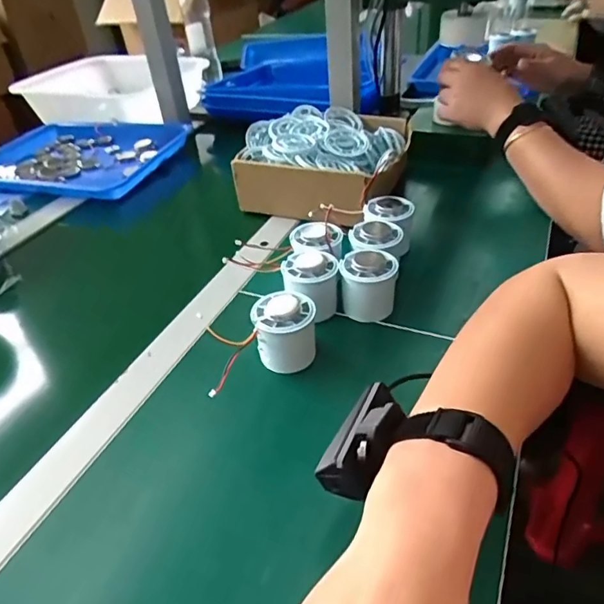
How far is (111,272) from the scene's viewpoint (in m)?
0.92

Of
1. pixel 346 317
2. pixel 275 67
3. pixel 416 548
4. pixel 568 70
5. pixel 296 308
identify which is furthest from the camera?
pixel 275 67

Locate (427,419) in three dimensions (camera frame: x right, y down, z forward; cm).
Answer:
(7.2, 6.7, 29.1)

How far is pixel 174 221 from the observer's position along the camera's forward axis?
37.51 inches

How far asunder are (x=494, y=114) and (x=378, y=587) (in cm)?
65.0

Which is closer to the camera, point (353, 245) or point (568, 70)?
point (353, 245)

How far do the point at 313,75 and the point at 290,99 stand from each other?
0.18 meters

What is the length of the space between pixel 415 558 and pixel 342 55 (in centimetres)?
70.9

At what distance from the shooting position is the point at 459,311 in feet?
1.66

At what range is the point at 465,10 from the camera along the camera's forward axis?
2.212ft

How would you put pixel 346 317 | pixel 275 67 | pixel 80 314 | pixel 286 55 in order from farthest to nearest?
1. pixel 286 55
2. pixel 275 67
3. pixel 80 314
4. pixel 346 317

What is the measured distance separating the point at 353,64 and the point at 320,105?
0.294 ft

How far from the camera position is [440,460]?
25.8cm

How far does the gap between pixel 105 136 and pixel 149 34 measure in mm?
188

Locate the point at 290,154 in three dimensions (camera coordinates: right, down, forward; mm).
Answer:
(-14, -184, 638)

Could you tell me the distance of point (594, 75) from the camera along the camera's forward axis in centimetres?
82.3

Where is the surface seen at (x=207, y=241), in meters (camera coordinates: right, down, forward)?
(-0.186, -0.120, 1.008)

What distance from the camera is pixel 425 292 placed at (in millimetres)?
540

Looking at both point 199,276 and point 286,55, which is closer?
point 199,276

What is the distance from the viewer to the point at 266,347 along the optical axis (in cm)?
44.5

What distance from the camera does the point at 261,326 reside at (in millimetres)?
432

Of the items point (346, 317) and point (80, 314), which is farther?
point (80, 314)

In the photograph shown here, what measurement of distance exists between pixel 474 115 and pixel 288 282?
1.378ft
